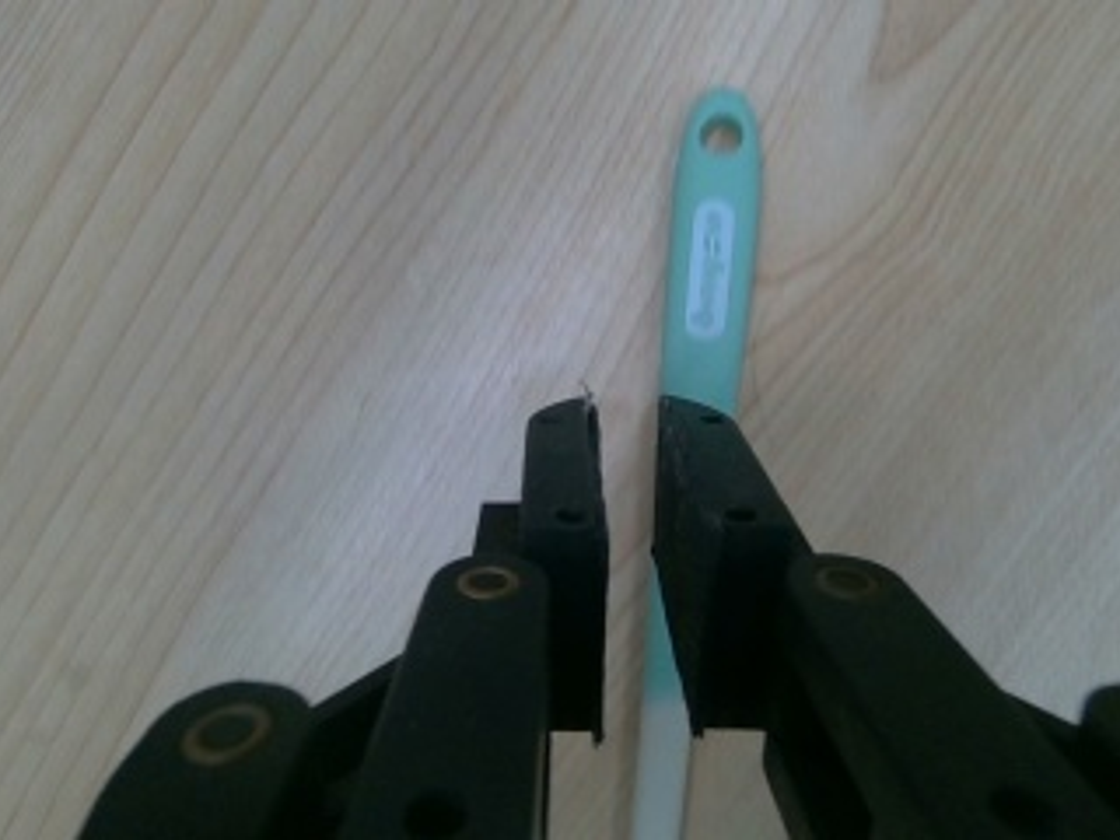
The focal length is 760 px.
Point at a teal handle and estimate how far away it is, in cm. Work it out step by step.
Position in the image: (719, 176)
Opposite edges: (669, 246), (753, 254)
Size in pixels = sqrt((753 - 669)^2 + (254 - 246)^2) = 84 px
Actual size ≈ 1.5 cm
Distance = focal length * actual size / size in pixels = 760 * 1.5 / 84 = 13.6 cm
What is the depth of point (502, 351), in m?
0.15
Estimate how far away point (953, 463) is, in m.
0.14
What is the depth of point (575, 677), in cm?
8.3
